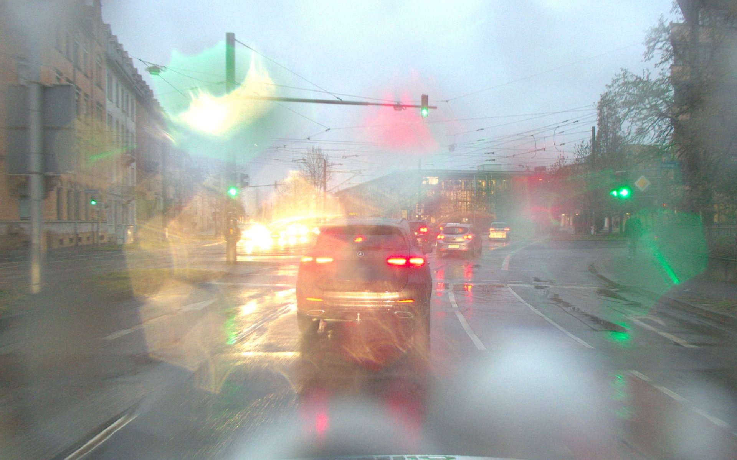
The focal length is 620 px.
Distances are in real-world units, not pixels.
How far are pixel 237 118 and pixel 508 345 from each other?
54.9 feet

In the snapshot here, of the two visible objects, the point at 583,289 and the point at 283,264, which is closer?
the point at 283,264

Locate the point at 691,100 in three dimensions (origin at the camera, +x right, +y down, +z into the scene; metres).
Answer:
(12.59, -4.78, 24.62)

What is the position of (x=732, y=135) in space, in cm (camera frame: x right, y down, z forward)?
(1185, -286, 2049)

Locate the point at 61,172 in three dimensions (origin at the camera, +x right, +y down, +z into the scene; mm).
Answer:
(-5788, -956, 11482)

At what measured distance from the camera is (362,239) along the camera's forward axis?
25.2 ft

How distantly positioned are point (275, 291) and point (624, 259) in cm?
2079

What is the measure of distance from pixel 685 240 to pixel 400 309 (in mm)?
14875

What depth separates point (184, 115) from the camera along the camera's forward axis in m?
50.7

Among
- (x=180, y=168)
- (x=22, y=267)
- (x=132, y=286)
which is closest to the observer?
(x=22, y=267)

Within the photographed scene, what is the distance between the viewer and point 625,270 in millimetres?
21253

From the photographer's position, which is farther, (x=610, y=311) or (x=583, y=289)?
(x=583, y=289)

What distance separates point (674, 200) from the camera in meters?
22.8

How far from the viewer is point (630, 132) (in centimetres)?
2464

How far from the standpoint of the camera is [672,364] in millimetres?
6962

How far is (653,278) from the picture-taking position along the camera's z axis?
60.1 ft

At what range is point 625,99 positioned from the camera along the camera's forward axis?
832 inches

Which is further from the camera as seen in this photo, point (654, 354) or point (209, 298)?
point (209, 298)

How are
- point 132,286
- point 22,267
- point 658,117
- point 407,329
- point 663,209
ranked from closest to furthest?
point 407,329 → point 22,267 → point 132,286 → point 663,209 → point 658,117

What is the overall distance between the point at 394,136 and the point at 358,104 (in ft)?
55.1

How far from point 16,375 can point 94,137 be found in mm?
45839

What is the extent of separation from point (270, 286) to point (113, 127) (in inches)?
2102

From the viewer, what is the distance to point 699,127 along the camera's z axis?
19943 millimetres
